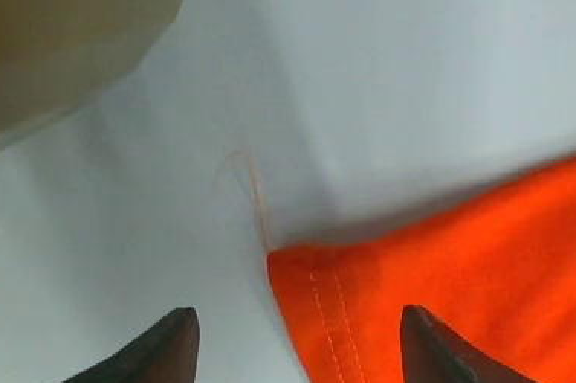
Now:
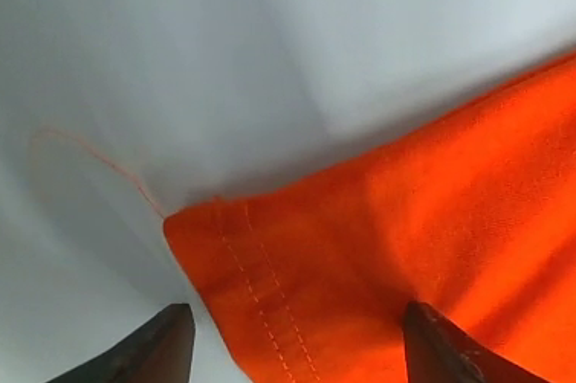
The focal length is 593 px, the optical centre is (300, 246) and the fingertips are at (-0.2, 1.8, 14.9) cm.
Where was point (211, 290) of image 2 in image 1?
[294, 320]
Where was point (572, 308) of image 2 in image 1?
out of view
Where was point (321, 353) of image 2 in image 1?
[375, 380]
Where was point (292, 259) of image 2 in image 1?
[360, 300]
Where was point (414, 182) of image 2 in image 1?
[460, 242]
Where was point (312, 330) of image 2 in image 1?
[370, 360]
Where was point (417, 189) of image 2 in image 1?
[462, 249]
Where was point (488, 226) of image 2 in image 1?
[515, 283]
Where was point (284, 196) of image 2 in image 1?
[359, 248]
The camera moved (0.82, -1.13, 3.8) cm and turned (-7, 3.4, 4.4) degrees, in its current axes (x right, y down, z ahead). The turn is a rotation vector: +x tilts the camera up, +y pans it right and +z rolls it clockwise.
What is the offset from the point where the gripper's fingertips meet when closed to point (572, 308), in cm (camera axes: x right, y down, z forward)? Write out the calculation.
Same point in image 1: out of view, so can't triangulate
Depth ~ 15.0 cm
Right of the camera = (x - centre x) * depth / focal length = (572 - 300) * 15.0 / 593 = 6.9 cm
Down from the camera = (y - centre y) * depth / focal length = (308 - 246) * 15.0 / 593 = 1.6 cm
Offset = (right, down, depth) - fingertips = (6.9, 1.6, 15.0) - (-0.2, 1.8, 14.9) = (7.1, -0.2, 0.1) cm
Between the fingers? no
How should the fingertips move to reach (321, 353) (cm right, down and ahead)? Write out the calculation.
Same point in image 1: (375, 380)
Lens distortion: small
Corrected for the turn = (375, 380) rotated by (7, -3.4, -4.4) degrees = (345, 300)
Parallax in y = 300 - 353 = -53 px
Pixels from centre = 300 - 246 = 54 px
Depth = (focal length * move down - pixels from centre * move ahead) / parallax = (593 * (-1.13) - 54 * 3.8) / (-53) = (-670.09 - 205.2) / (-53) = -875.29 / (-53) = 16.5 cm
Right of the camera = (x - centre x) * depth / focal length = (321 - 300) * 16.5 / 593 = 0.6 cm
Down from the camera = (y - centre y) * depth / focal length = (353 - 246) * 16.5 / 593 = 3.0 cm
Offset = (right, down, depth) - fingertips = (0.6, 3.0, 16.5) - (-0.2, 1.8, 14.9) = (0.8, 1.2, 1.6) cm
Between the fingers? no
